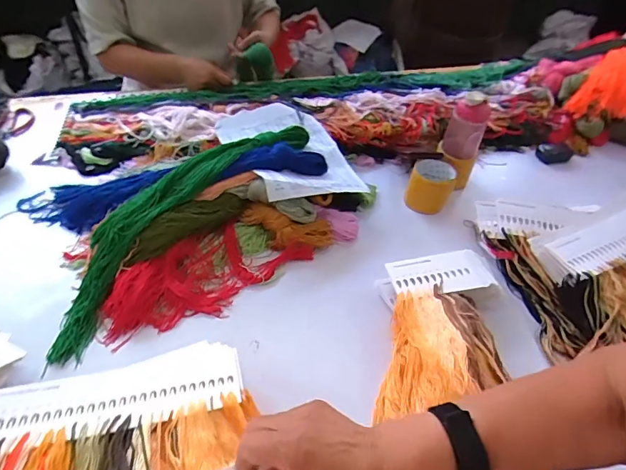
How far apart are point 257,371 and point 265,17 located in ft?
4.483

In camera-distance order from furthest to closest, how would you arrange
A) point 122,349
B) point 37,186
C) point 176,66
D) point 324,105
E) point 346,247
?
point 176,66 > point 324,105 > point 37,186 > point 346,247 > point 122,349

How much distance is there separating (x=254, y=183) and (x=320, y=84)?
1.838ft

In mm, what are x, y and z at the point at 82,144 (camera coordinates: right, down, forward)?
(-496, -194, 885)

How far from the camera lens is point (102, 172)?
871 mm

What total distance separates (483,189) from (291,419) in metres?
0.738

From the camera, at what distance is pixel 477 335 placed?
1.791 ft

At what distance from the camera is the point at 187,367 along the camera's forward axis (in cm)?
51.0

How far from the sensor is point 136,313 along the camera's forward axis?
0.581 metres

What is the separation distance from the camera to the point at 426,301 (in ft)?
1.940

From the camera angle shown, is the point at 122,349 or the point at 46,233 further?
the point at 46,233

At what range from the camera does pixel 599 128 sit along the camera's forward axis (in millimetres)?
1076

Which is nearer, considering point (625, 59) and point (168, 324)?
point (168, 324)

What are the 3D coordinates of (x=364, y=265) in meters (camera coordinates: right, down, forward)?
(0.088, 0.052, 0.709)

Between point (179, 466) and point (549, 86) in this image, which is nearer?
point (179, 466)

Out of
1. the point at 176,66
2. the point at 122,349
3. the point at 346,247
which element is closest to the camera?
the point at 122,349

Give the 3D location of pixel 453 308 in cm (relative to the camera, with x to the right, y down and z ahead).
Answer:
(19.6, 10.3, 57.4)

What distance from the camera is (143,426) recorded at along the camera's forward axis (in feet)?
1.460

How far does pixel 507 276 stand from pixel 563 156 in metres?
0.519

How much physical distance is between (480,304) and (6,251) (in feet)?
2.588

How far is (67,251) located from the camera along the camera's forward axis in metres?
0.690

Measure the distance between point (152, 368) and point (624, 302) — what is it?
0.674 m

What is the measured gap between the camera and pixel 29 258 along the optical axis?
0.690 meters
